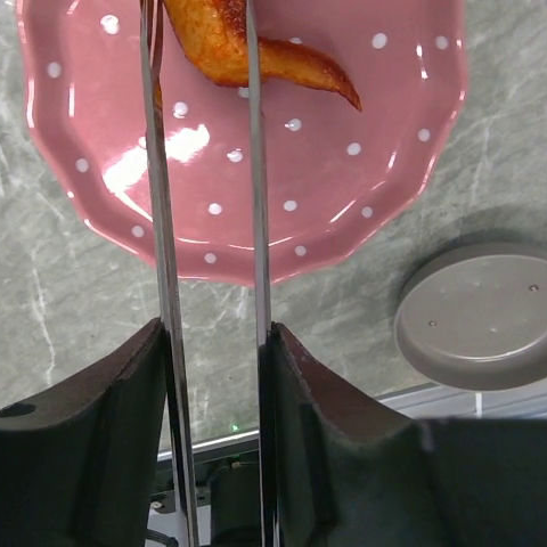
Right now, the grey lid is 22.9 centimeters from the gripper tips.
To line up with the pink dotted plate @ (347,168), the gripper must shift right.
Moving straight along its axis, the tool tip reaches the level of the pink dotted plate after 11.1 centimeters.
